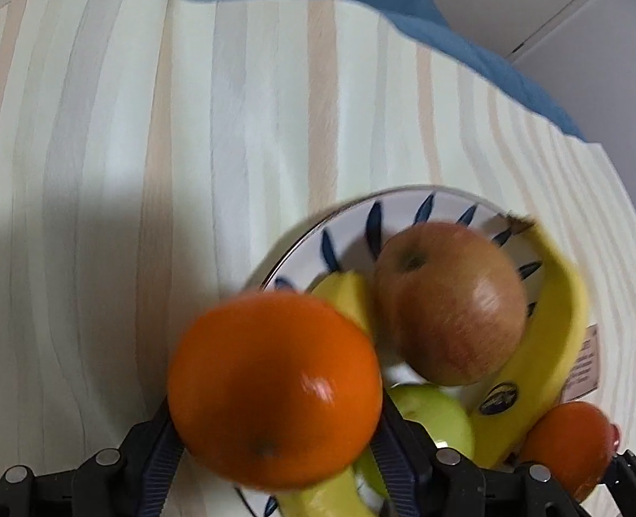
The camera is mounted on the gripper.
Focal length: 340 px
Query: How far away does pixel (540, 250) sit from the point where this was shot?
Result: 14.7 cm
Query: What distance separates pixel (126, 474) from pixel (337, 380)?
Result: 5.9 cm
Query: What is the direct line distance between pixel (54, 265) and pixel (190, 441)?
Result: 7.4 cm
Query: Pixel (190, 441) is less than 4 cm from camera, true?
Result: No
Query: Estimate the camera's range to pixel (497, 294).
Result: 10.7 cm
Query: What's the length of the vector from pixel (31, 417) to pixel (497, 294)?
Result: 17.6 cm
